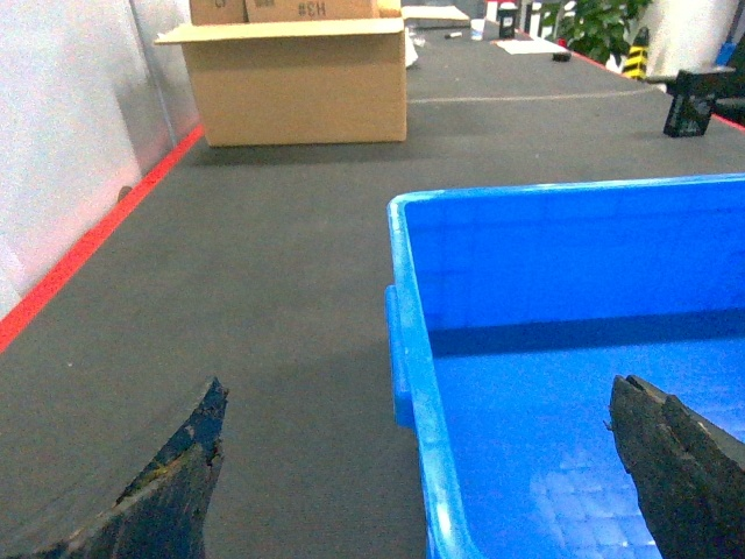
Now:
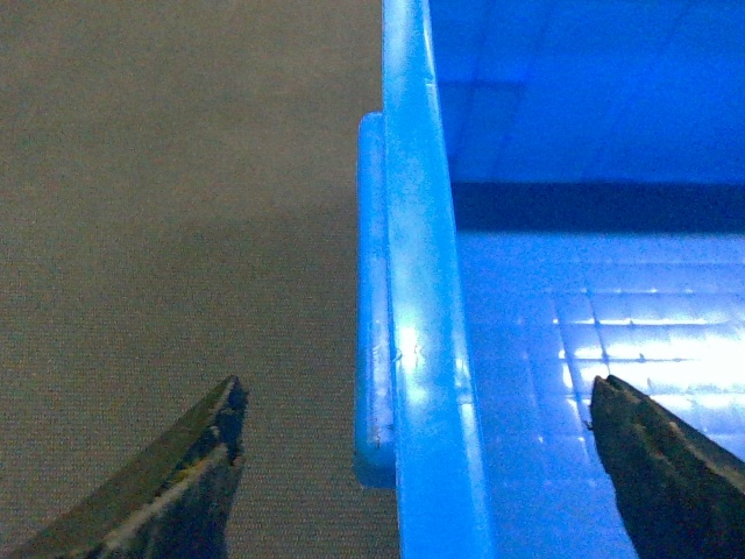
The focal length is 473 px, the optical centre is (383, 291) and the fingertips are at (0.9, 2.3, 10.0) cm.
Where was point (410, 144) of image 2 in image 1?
[408, 294]
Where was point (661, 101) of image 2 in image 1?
[552, 270]
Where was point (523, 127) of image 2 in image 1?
[476, 294]
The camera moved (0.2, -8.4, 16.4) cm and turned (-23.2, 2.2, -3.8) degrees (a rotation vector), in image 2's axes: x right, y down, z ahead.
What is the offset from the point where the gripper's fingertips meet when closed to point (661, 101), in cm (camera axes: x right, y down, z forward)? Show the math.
Match in image 1: (552, 270)
Lens distortion: small
With the camera's turn undone = (552, 270) rotated by (23.2, -2.2, 3.8) degrees = (556, 77)
Shift in x = 556 - 661 = -105 px
Pixels from centre = 556 - 383 = 173 px
Depth = (focal length · move right - pixels from centre · move ahead) / shift = (473 · 0.2 - 173 · 16.4) / (-105) = (94.6 - 2837.2) / (-105) = -2742.6 / (-105) = 26.1 cm
Right of the camera ≈ 15.5 cm
Down from the camera ≈ -10.6 cm
From the fingertips = (right, down, depth) - fingertips = (15.5, -10.6, 26.1) - (0.9, 2.3, 10.0) = (14.6, -12.9, 16.1) cm
Between the fingers? no
